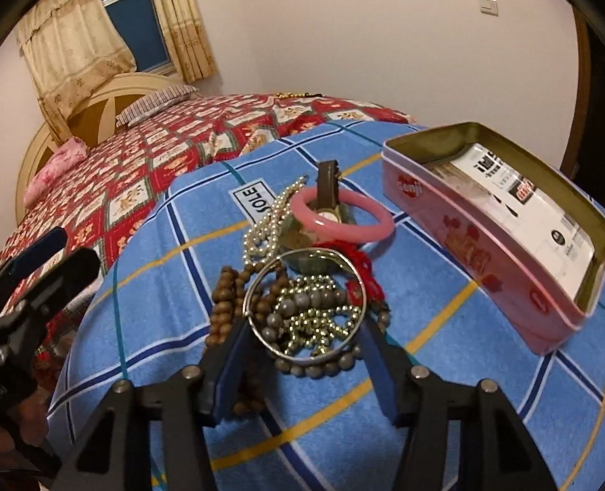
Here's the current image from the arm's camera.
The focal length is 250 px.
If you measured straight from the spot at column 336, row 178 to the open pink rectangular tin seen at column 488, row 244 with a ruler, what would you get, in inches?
4.6 inches

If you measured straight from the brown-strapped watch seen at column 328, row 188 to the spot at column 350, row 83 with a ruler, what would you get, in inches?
61.2 inches

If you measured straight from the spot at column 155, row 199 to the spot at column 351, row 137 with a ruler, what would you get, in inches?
10.5 inches

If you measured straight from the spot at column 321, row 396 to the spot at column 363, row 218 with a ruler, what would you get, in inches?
5.4 inches

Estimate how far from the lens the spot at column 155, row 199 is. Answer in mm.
292 millimetres

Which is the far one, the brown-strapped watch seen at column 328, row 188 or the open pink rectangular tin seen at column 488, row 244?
the brown-strapped watch

